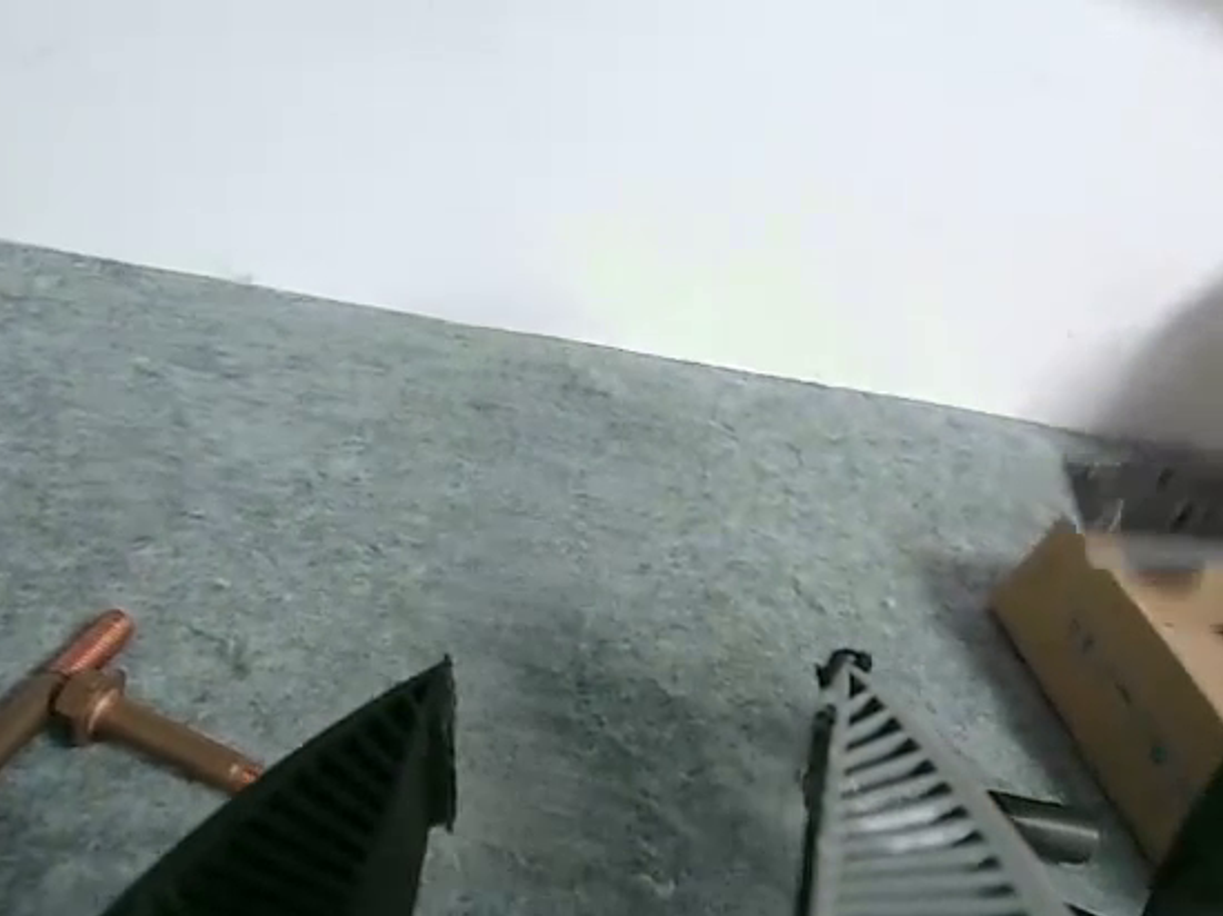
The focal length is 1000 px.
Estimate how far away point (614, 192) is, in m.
0.431
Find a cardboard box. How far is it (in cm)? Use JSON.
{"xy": [1126, 650], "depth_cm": 34.5}
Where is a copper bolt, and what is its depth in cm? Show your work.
Pixel: (94, 701)
Endpoints: (59, 695), (249, 758)
Apparent size = sqrt((249 - 59)^2 + (758 - 695)^2) = 200 px
Actual size: about 4.7 cm
Distance = focal length * actual size / apparent size = 1000 * 4.7 / 200 = 23.5 cm
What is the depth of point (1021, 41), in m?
0.419
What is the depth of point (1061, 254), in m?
0.493
